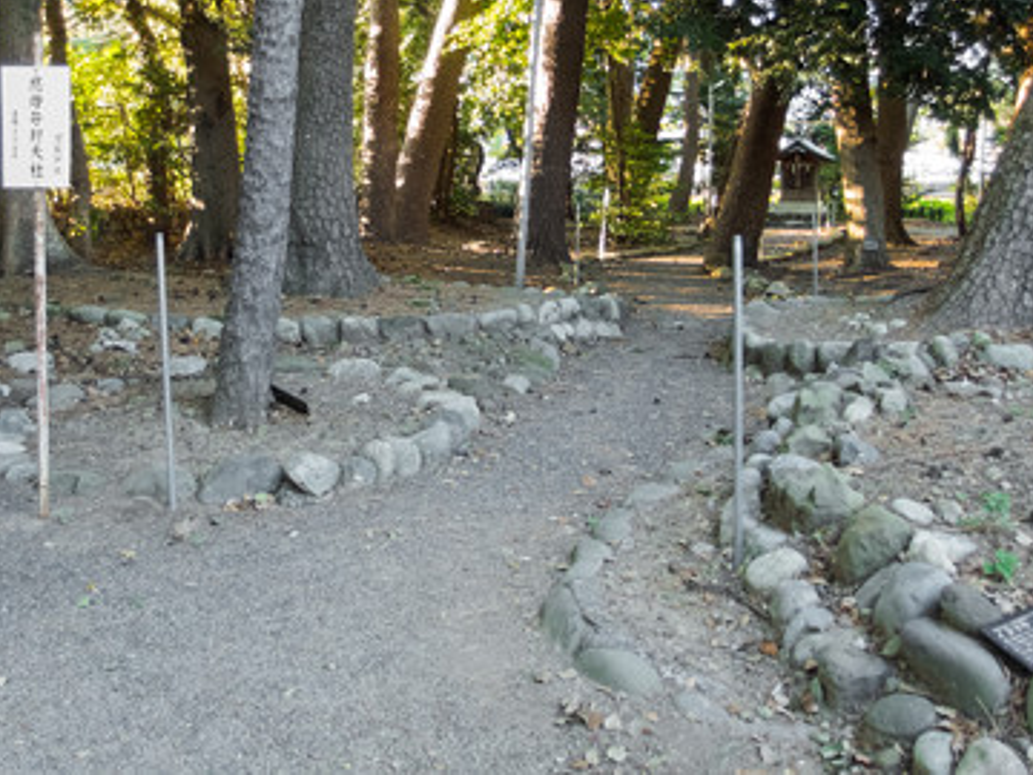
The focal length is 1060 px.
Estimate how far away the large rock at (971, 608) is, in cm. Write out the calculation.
Opposite edges: (944, 588), (996, 621)
Actual size ≈ 20.1 cm
Size in the image = √((996 - 944)² + (621 - 588)²) = 62 px
Depth = focal length × actual size / size in the image = 1060 × 20.1 / 62 = 343.6 cm
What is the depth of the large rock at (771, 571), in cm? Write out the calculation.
Opposite edges: (746, 585), (802, 553)
Actual size ≈ 25.3 cm
Size in the image = √((802 - 746)² + (585 - 553)²) = 64 px
Depth = focal length × actual size / size in the image = 1060 × 25.3 / 64 = 419.0 cm
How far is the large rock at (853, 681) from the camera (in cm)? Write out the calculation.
Opposite edges: (817, 674), (889, 674)
Actual size ≈ 23.2 cm
Size in the image = 889 - 817 = 72 px
Depth = focal length × actual size / size in the image = 1060 × 23.2 / 72 = 341.6 cm
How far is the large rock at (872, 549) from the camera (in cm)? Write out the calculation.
Opposite edges: (893, 511), (842, 583)
Actual size ≈ 33.5 cm
Size in the image = √((893 - 842)² + (583 - 511)²) = 88 px
Depth = focal length × actual size / size in the image = 1060 × 33.5 / 88 = 403.5 cm
